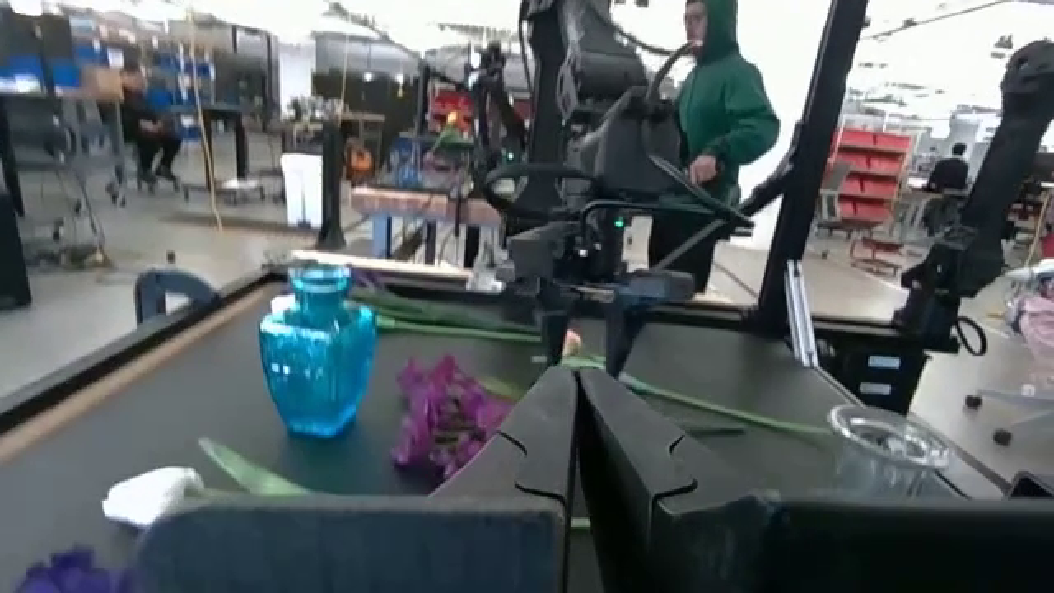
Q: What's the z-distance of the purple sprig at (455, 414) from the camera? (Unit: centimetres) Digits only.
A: 43.3
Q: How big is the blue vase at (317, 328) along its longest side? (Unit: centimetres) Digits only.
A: 13.4
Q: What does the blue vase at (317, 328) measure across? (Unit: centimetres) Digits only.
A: 8.4
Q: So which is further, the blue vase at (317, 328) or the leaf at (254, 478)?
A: blue vase
